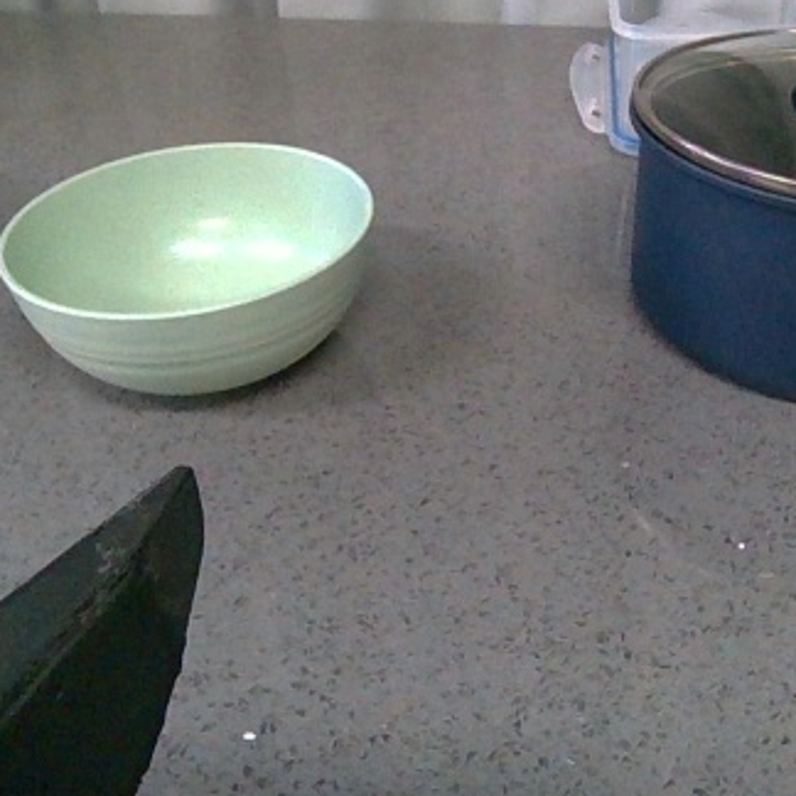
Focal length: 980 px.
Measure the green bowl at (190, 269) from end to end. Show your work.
Actual size: about 12.4 cm
Edges: (4, 281), (365, 259)
Size in pixels = sqrt((365 - 4)^2 + (281 - 259)^2) = 362 px
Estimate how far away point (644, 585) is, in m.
0.290
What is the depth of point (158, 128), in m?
0.593
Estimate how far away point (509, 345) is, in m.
0.397
